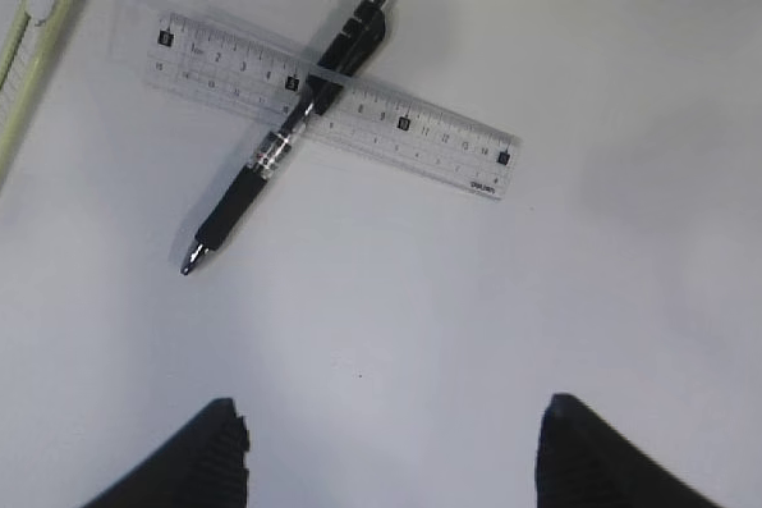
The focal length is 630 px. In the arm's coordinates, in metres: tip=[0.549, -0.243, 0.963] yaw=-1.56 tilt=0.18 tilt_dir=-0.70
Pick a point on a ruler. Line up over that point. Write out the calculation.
Ruler: pixel (217, 64)
Spot straight below the gripper: (337, 231)
Error right in the image: about -0.045 m
Error up in the image: about 0.070 m
Image right, in the arm's axes = (cos(yaw), sin(yaw)) = (cos(-1.56), sin(-1.56)) = (0.011, -1.000)
Image up, in the arm's axes = (-sin(yaw), cos(yaw)) = (1.000, 0.011)
Move = error right * image right + error up * image up = -0.045 * (0.011, -1.000) + 0.070 * (1.000, 0.011) = (0.070, 0.046) m
Goal = tip + move = (0.549, -0.243) + (0.070, 0.046) = (0.619, -0.197) m
Distance to move = sqrt(0.070^2 + 0.046^2) = 0.084 m
Lined up before moving (within 0.02 m)? 0.084 >= 0.02, so no
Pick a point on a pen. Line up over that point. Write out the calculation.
Pen: pixel (359, 39)
Spot straight below the gripper: (337, 231)
Error right in the image: about 0.012 m
Error up in the image: about 0.081 m
Image right, in the arm's axes = (cos(yaw), sin(yaw)) = (cos(-1.56), sin(-1.56)) = (0.011, -1.000)
Image up, in the arm's axes = (-sin(yaw), cos(yaw)) = (1.000, 0.011)
Move = error right * image right + error up * image up = 0.012 * (0.011, -1.000) + 0.081 * (1.000, 0.011) = (0.081, -0.011) m
Goal = tip + move = (0.549, -0.243) + (0.081, -0.011) = (0.630, -0.254) m
Distance to move = sqrt(0.081^2 + (-0.011)^2) = 0.082 m
Lined up before moving (within 0.02 m)? 0.082 >= 0.02, so no
